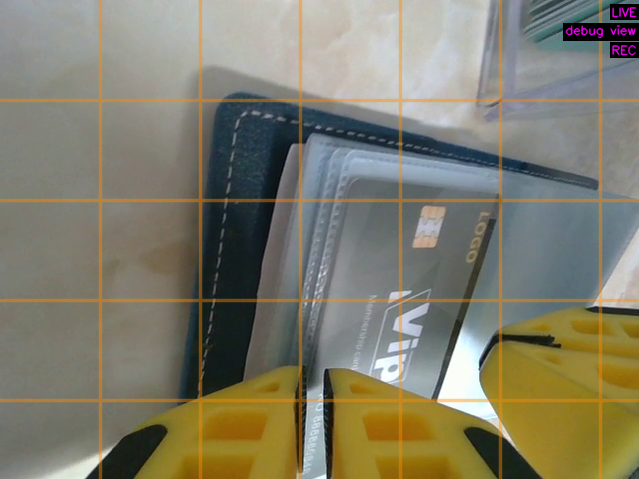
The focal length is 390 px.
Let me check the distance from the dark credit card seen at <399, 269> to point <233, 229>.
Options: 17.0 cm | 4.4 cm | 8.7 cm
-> 4.4 cm
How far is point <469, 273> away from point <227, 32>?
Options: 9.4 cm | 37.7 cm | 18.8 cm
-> 9.4 cm
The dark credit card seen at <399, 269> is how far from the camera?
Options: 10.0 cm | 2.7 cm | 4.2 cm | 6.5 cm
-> 10.0 cm
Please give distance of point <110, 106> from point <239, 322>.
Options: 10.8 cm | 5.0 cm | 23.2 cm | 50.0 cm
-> 5.0 cm
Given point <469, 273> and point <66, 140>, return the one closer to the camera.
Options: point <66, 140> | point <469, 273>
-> point <66, 140>
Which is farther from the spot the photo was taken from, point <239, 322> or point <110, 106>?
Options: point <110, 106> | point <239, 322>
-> point <239, 322>
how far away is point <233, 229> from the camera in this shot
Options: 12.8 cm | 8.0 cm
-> 8.0 cm
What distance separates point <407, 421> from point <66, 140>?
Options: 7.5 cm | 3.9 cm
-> 7.5 cm
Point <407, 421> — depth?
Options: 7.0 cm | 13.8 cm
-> 7.0 cm
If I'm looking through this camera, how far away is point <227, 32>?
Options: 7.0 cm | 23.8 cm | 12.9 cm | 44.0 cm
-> 7.0 cm
